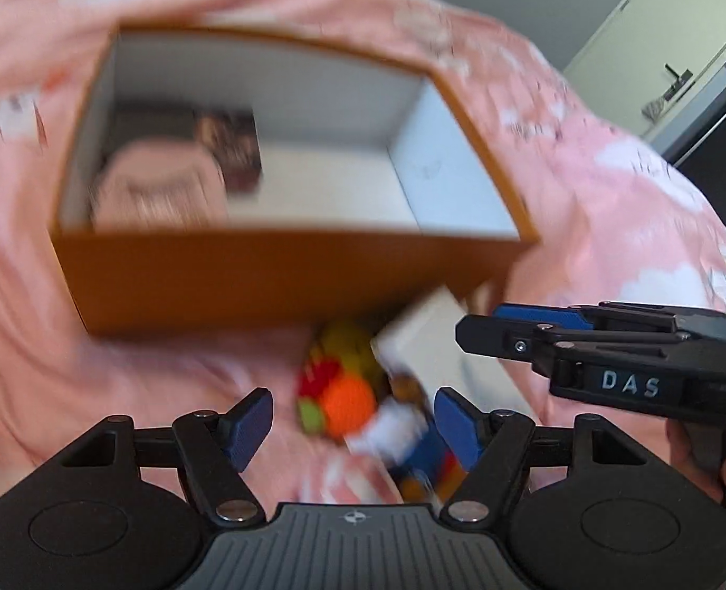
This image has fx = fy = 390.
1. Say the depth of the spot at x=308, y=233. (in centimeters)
I'd say 16.8 centimeters.
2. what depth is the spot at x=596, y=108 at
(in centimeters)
Maybe 195.4 centimeters.
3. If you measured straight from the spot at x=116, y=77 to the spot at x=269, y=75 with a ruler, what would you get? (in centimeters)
Roughly 13.4 centimeters in a straight line.
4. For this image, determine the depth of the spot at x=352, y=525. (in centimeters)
5.6 centimeters.
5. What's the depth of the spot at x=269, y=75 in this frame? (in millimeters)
The camera is 298 millimeters from the spot at x=269, y=75.
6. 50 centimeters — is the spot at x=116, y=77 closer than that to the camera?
Yep
